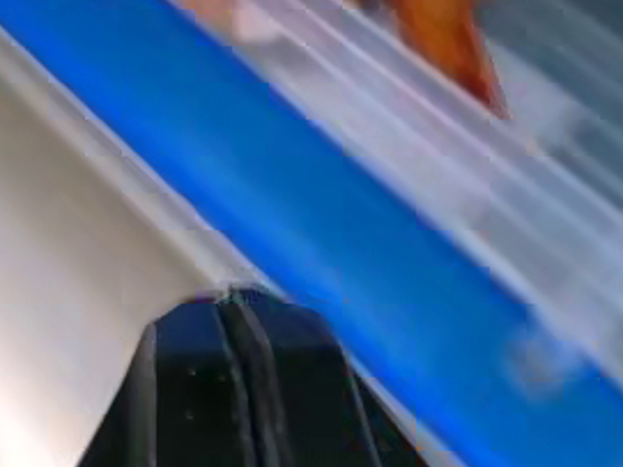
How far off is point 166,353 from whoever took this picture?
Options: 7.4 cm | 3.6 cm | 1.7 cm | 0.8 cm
7.4 cm
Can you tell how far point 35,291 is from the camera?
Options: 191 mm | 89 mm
191 mm
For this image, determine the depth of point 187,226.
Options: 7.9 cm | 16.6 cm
16.6 cm
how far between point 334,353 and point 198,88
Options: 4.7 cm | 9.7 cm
9.7 cm
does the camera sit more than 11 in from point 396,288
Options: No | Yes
No
